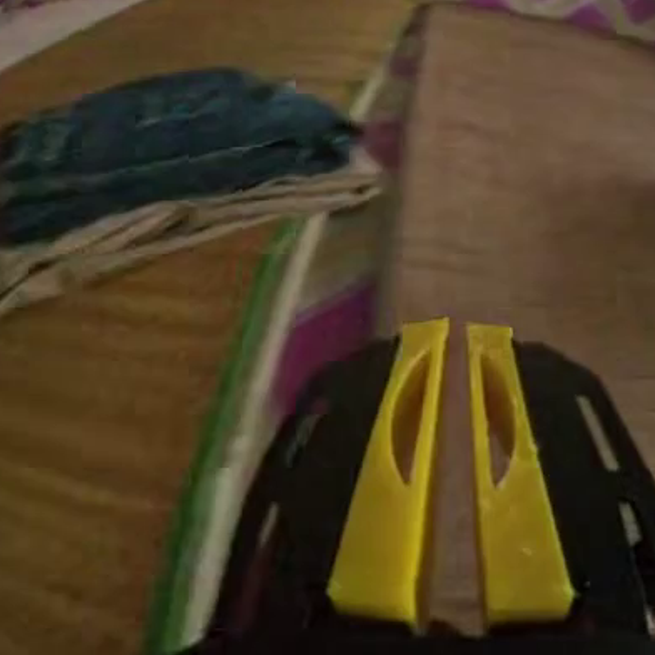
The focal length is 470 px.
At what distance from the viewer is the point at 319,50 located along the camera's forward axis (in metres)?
0.978

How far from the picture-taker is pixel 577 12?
58.33 inches

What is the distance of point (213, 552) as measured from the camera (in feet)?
1.017

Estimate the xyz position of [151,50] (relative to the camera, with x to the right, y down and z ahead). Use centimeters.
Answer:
(-46.7, -64.9, 102.3)

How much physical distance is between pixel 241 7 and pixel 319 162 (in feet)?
3.772

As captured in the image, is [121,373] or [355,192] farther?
[355,192]

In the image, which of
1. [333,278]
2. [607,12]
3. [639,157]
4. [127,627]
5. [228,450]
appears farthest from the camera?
[607,12]

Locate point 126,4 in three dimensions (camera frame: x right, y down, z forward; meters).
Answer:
(-0.846, -1.178, 1.507)

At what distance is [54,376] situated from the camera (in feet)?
1.336

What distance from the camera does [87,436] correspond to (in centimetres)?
36.8

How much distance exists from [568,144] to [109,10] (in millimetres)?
1680

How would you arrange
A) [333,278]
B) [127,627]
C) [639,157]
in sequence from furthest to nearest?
[639,157] → [333,278] → [127,627]

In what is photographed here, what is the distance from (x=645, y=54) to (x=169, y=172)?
1.755 m

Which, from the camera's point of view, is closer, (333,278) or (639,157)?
(333,278)

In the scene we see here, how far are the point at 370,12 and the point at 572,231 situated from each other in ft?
3.707

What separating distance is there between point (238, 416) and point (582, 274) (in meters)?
0.402

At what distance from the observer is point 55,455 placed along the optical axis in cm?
35.7

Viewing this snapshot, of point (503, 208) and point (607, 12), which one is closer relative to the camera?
point (503, 208)

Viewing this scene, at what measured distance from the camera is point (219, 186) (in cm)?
51.9

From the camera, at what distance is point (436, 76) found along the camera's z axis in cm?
91.1

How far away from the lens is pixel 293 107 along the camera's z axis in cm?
56.9

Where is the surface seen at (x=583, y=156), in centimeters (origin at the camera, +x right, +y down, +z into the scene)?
(42.4, -29.9, 68.5)

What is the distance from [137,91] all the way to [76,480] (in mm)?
507
